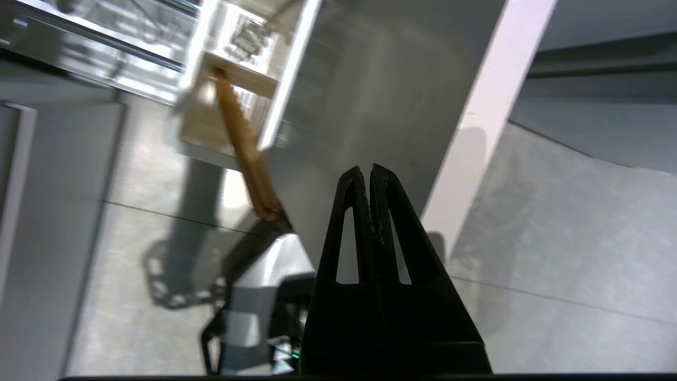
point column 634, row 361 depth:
154.0 cm
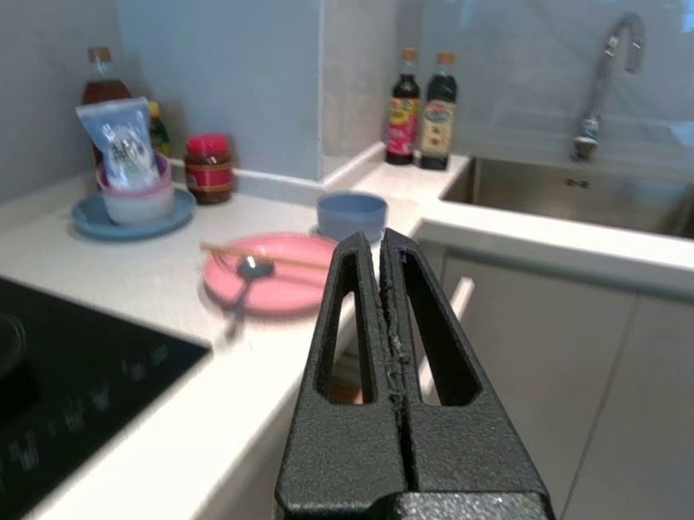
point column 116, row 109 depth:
75.8 cm
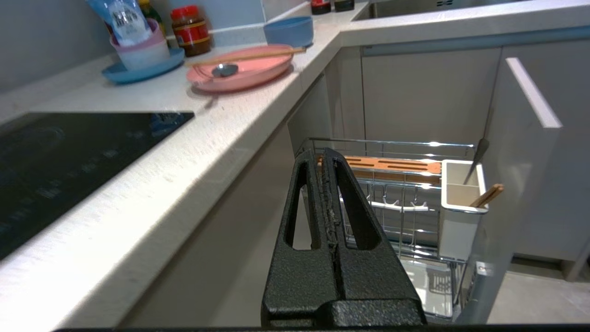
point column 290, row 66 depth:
55.2 cm
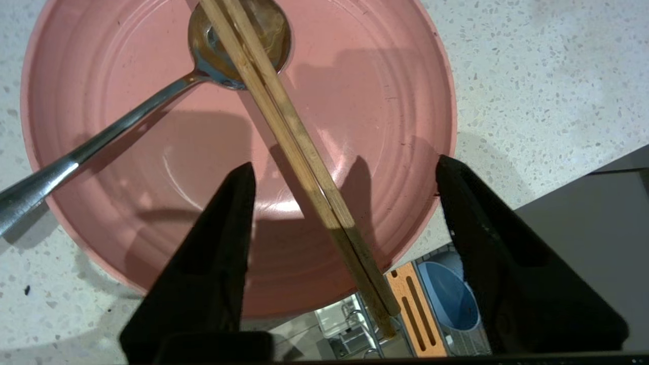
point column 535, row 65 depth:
24.2 cm
